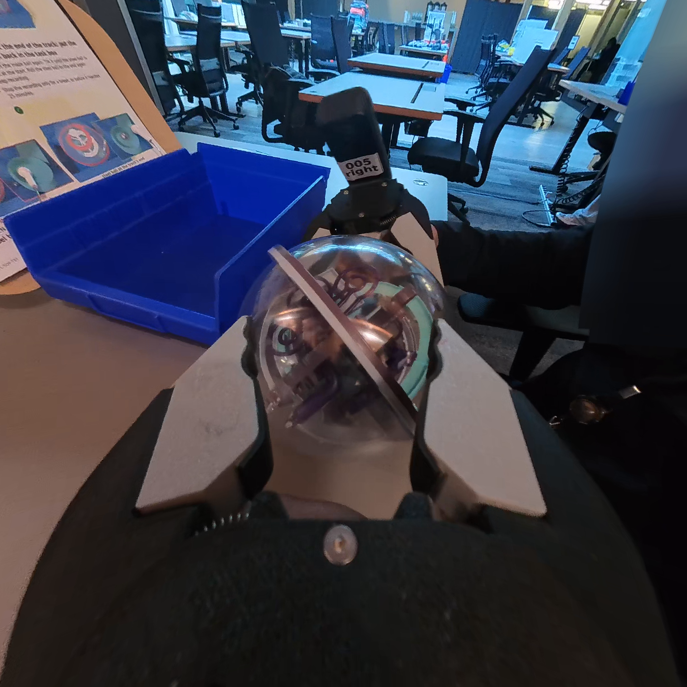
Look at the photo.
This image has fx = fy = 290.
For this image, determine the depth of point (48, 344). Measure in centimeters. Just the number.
29.2
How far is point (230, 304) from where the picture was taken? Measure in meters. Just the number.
0.262
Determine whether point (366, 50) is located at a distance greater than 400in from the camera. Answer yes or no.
No
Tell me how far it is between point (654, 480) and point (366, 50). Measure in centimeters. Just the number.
692.0
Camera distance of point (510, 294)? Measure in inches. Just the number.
16.8
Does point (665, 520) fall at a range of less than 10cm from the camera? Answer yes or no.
No
